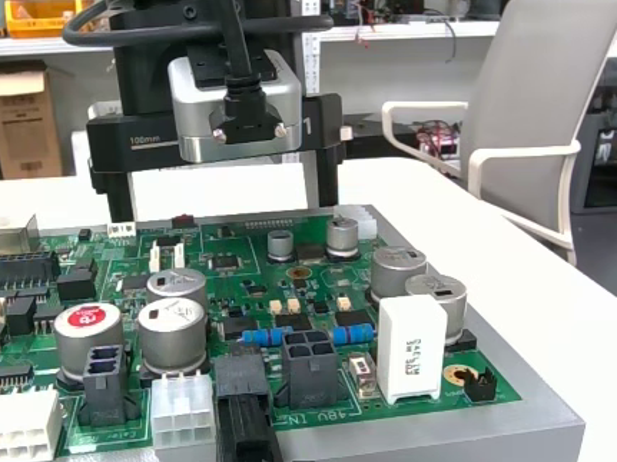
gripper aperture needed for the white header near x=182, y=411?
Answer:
About 1.5 centimetres.
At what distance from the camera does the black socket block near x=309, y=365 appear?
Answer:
It's 14.8 centimetres away.
